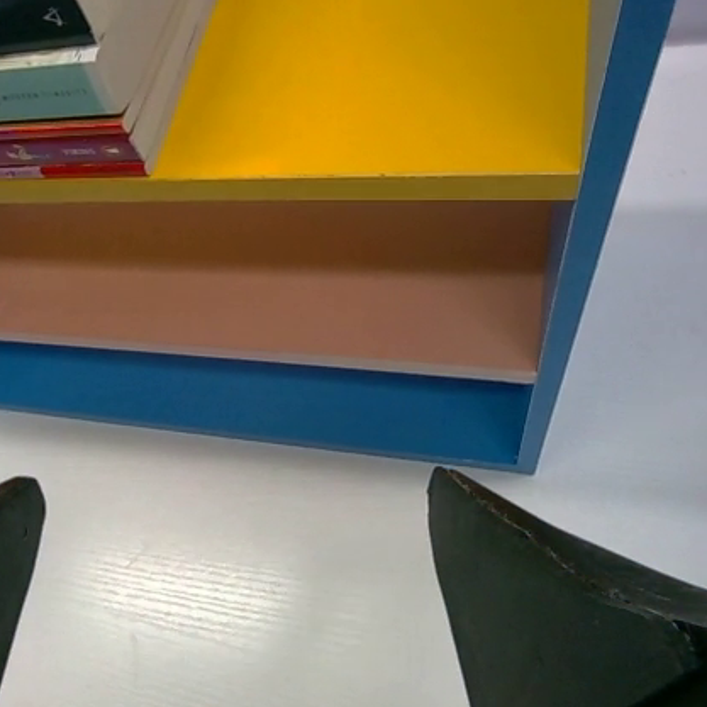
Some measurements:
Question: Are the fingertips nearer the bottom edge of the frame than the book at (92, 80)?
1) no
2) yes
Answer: 2

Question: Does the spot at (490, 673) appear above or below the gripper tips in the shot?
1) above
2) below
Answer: 2

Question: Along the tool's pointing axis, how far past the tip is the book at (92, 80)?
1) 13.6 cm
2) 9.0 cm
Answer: 1

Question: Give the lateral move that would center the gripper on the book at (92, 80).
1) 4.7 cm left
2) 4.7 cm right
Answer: 1

